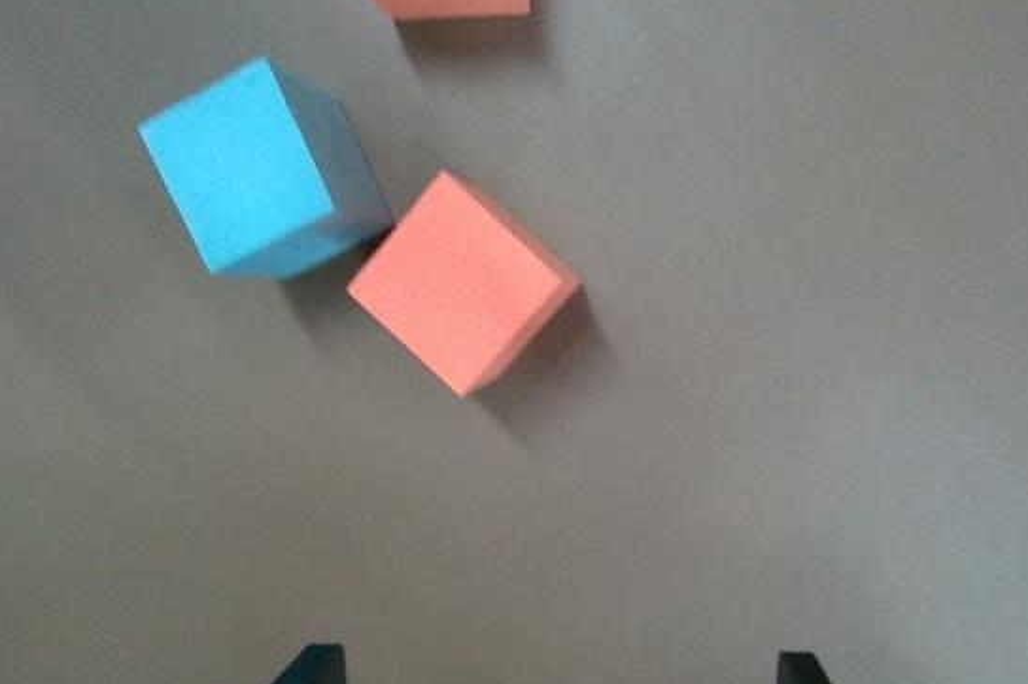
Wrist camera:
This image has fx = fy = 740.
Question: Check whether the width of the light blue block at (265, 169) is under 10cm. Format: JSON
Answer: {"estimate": true}

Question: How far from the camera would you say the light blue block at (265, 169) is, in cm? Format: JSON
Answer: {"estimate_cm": 27.6}

